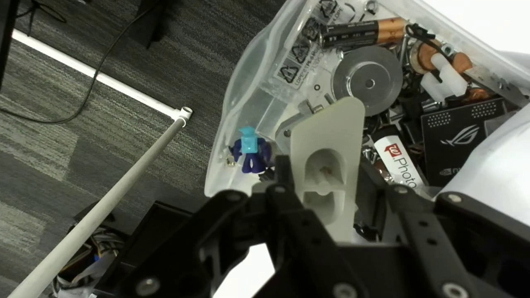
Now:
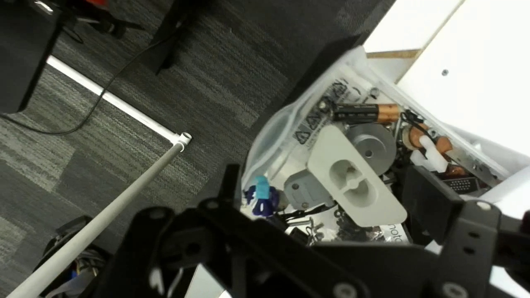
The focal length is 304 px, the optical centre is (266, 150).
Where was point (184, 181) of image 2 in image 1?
[190, 156]
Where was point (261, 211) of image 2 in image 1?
[250, 168]
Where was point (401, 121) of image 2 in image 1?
[408, 38]
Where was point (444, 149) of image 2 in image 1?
[462, 67]
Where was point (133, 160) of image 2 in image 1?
[137, 141]
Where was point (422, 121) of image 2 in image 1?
[433, 36]
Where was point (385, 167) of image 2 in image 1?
[391, 100]
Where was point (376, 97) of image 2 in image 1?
[374, 13]
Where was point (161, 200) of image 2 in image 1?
[170, 178]
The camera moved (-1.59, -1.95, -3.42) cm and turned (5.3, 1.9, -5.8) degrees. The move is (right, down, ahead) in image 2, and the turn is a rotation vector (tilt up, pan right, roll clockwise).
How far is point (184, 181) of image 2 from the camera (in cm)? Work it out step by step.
Match in image 1: (190, 156)
Lens distortion: small
Without the rotation = (190, 156) rotated by (-5.3, -1.9, 5.8) degrees = (177, 176)
Disparity in x = 177 - 184 = -7 px, too small to triangulate
Estimated depth ~ 124.4 cm
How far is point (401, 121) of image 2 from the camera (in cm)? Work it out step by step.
Match in image 1: (408, 38)
Lens distortion: small
Without the rotation = (408, 38) rotated by (-5.3, -1.9, 5.8) degrees = (401, 84)
Disparity in y = 84 - 121 = -37 px
Pixels from centre = 84 - 150 = -66 px
Depth = (focal length * move down - pixels from centre * move ahead) / disparity = (304 * (-1.95) - (-66) * (-3.42)) / (-37) = (-592.8 - 225.72) / (-37) = -818.52 / (-37) = 22.1 cm
